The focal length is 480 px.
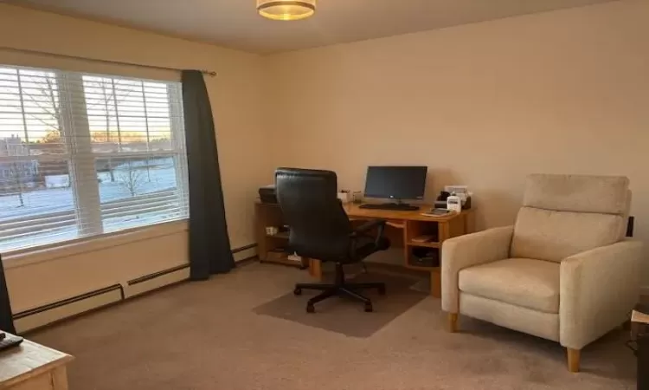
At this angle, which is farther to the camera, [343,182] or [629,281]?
[343,182]

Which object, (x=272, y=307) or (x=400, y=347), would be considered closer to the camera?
(x=400, y=347)

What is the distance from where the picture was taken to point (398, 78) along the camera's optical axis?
432cm

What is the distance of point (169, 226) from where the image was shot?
4.21 meters

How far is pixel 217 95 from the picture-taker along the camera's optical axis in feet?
15.1

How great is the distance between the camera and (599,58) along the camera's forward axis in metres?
3.43

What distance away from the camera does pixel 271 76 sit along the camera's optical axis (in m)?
5.12

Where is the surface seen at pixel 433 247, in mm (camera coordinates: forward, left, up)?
(3654, -839, -401)

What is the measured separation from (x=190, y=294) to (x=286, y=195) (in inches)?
51.9

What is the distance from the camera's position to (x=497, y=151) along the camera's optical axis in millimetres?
3914

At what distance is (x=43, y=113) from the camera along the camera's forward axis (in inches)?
132

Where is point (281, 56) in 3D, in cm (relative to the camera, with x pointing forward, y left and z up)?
(501, 45, 145)

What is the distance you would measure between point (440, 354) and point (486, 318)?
0.35 m

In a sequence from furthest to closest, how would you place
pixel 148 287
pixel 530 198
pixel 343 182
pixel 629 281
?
pixel 343 182 > pixel 148 287 > pixel 530 198 > pixel 629 281

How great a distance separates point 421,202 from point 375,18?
64.4 inches

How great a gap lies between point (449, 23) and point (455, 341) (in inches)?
98.9

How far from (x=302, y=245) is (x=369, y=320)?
715 millimetres

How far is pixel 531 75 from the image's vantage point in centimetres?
371

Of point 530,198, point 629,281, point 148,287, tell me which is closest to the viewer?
point 629,281

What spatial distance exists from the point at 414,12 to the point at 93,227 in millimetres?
2924

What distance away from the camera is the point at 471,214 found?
392 cm

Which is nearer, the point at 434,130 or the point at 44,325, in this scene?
the point at 44,325

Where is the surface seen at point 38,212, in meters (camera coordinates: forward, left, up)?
(3.35, 2.01, -0.12)
